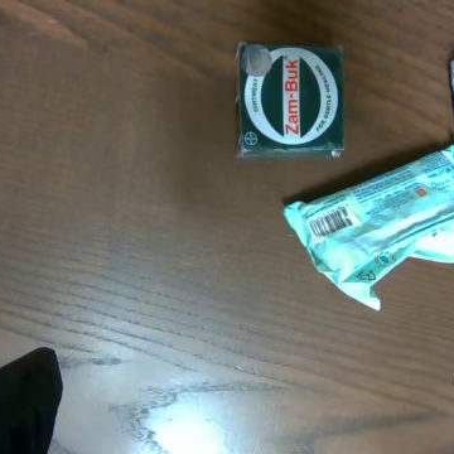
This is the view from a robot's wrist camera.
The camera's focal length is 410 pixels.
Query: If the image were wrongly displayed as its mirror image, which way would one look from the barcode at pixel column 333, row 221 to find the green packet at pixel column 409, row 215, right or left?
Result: left
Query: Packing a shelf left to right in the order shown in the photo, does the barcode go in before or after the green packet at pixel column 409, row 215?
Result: before
